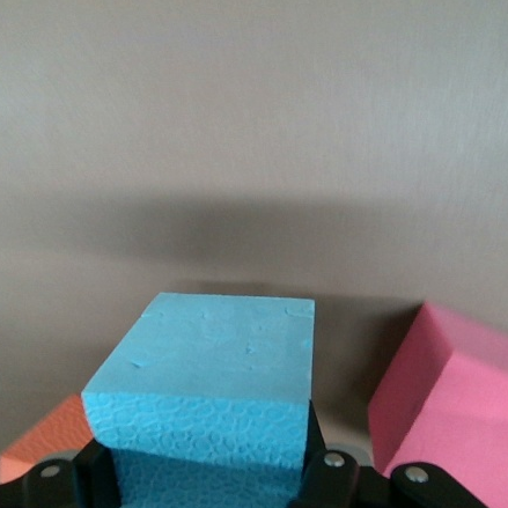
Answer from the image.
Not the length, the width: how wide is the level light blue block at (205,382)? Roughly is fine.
About 6 cm
